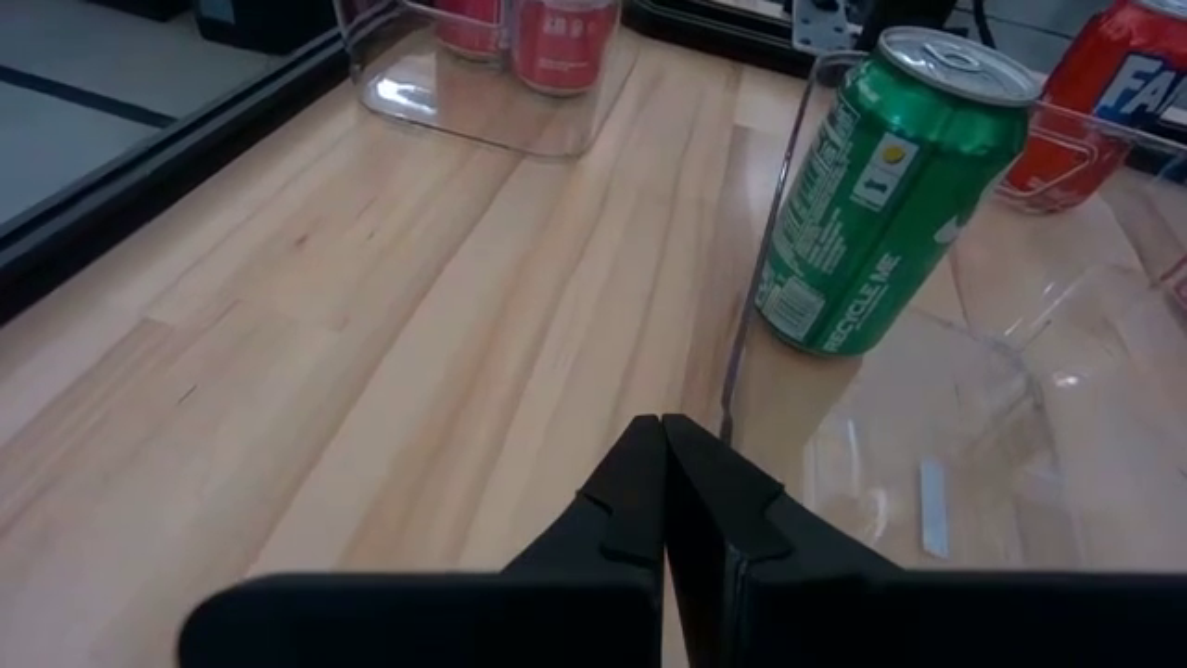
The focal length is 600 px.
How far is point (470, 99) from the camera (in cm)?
38.4
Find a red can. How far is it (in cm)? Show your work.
Position in the image: (1119, 75)
Edges: (1056, 67), (1133, 127)
Apparent span = √((1133 - 1056)² + (127 - 67)²) = 98 px
True span ≈ 6.0 cm
Depth = focal length · true span / apparent span = 600 · 6.0 / 98 = 36.7 cm
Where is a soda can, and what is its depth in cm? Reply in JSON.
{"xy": [472, 39], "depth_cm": 36.6}
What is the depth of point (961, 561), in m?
0.219
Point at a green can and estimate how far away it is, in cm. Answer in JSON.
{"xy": [920, 138], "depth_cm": 19.8}
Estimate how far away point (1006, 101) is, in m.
0.187
